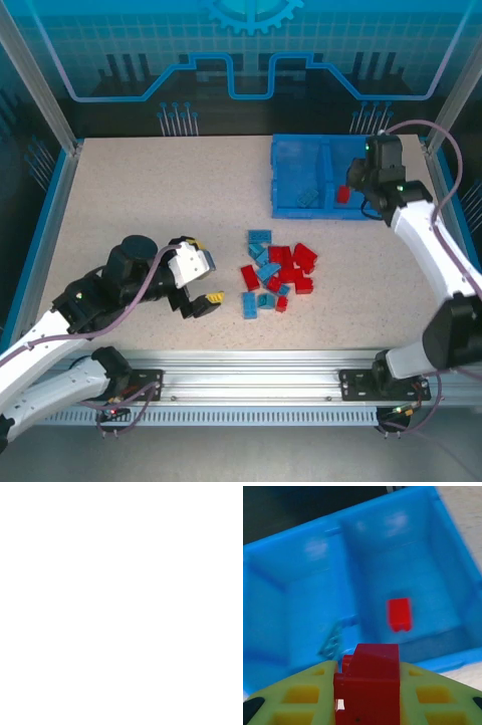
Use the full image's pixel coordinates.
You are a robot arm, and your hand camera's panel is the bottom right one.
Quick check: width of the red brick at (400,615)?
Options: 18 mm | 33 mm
33 mm
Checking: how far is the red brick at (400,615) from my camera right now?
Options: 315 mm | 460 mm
315 mm
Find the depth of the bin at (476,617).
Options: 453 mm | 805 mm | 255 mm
255 mm
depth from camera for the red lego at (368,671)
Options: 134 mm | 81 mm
81 mm
